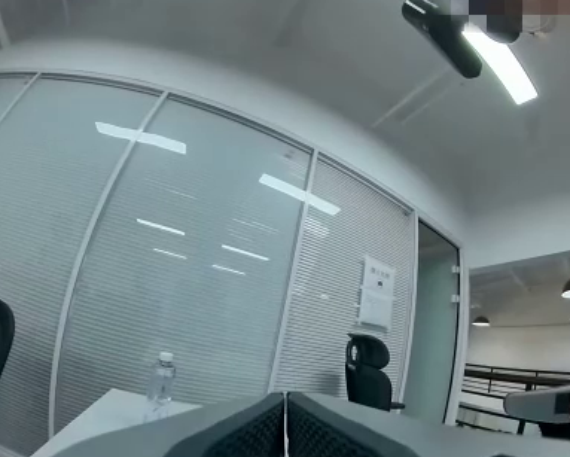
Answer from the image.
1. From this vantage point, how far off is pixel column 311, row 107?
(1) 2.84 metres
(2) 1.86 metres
2
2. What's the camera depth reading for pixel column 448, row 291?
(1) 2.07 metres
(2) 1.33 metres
1
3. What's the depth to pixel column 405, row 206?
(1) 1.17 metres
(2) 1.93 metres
2
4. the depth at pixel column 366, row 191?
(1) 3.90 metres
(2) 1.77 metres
2
